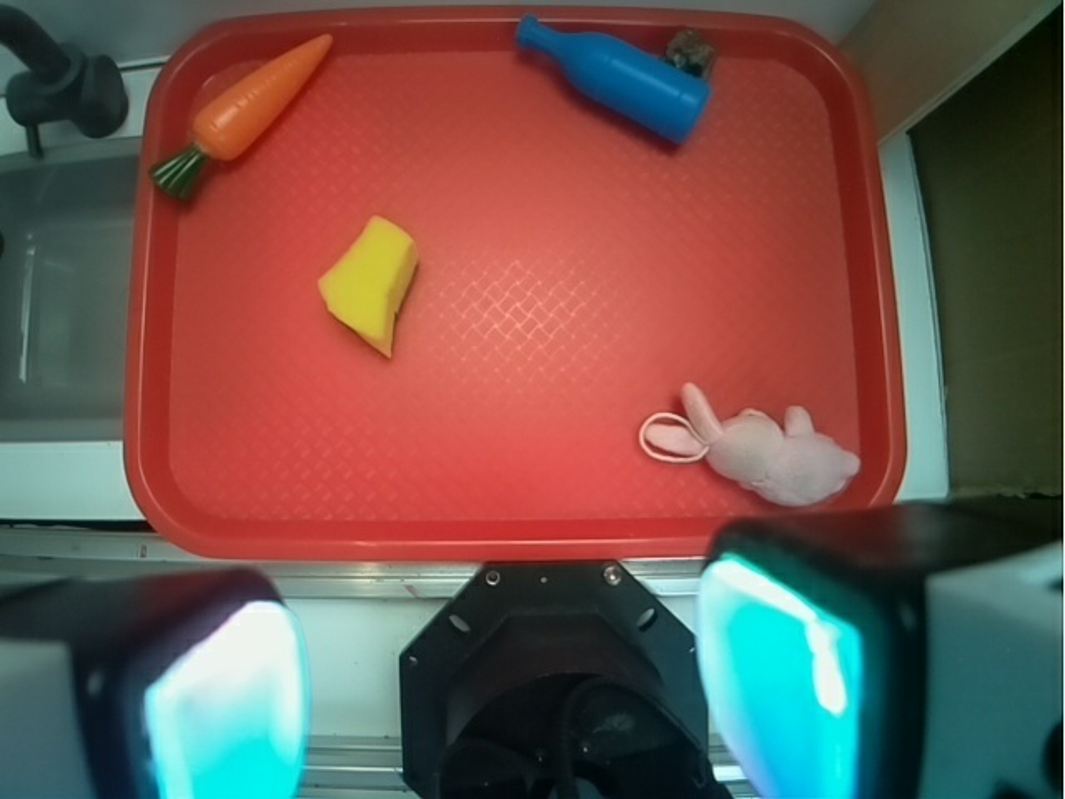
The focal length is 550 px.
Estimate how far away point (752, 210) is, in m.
0.31
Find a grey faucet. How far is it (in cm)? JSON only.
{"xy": [57, 84], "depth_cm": 26.7}
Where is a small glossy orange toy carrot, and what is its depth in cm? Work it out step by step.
Location: (252, 104)
Edge pixels: (155, 184), (332, 43)
Size in pixels = sqrt((332 - 155)**2 + (184 - 43)**2) = 226 px
True size ~ 12.7 cm
Distance from the camera = focal length * true size / size in pixels = 550 * 12.7 / 226 = 30.9 cm
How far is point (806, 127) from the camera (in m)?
0.31
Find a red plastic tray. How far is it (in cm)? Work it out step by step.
Location: (501, 501)
Edge pixels: (132, 283), (891, 283)
Size in pixels = 891 - 132 = 759 px
True size ~ 41.4 cm
Distance from the camera = focal length * true size / size in pixels = 550 * 41.4 / 759 = 30.0 cm
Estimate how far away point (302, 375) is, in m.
0.29
